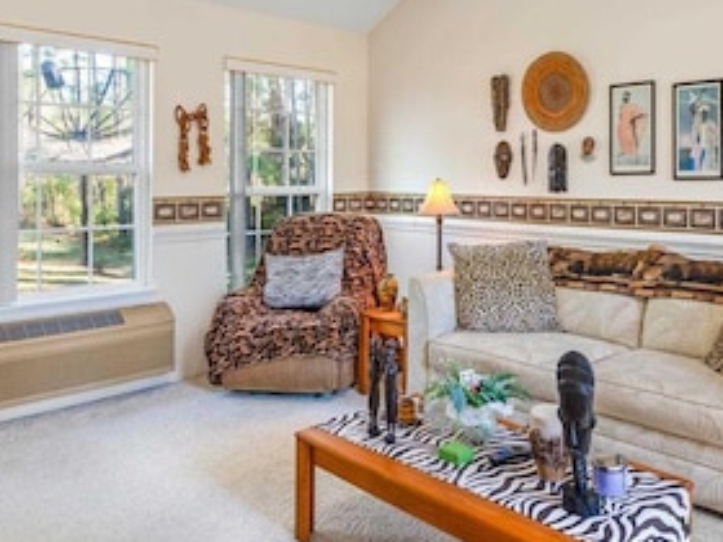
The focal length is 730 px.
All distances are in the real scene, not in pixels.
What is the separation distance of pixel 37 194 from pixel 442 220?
2.47m

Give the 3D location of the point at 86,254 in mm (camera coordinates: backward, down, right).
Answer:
(-4655, -135, -1611)

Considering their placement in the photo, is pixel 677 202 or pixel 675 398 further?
pixel 677 202

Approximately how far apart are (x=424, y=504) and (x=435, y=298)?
1.74 meters

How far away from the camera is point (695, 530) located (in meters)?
2.77

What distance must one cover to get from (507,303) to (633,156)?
1122 mm

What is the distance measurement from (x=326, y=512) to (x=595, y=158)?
2446 mm

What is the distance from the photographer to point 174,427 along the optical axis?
4.10 meters

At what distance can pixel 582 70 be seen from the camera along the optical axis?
13.5ft

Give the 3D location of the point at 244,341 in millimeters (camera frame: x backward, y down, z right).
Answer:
(-4415, 378, -643)

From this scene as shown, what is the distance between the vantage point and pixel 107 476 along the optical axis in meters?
3.52

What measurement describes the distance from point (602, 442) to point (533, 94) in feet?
7.33

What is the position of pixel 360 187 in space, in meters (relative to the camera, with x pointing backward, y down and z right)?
(-5.71, -0.68, 0.01)

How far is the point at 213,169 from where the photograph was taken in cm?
497

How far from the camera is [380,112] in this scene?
18.3 feet

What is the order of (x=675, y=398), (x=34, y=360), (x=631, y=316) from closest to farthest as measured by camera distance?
(x=675, y=398) < (x=631, y=316) < (x=34, y=360)

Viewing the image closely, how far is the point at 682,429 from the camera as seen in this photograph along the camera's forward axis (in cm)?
280

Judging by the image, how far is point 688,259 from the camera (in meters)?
3.57

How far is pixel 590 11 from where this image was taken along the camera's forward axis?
4029mm

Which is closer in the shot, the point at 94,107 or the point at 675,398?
the point at 675,398

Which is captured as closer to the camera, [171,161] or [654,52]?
[654,52]

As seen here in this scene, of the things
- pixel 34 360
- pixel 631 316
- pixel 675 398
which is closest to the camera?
pixel 675 398

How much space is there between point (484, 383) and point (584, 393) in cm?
68
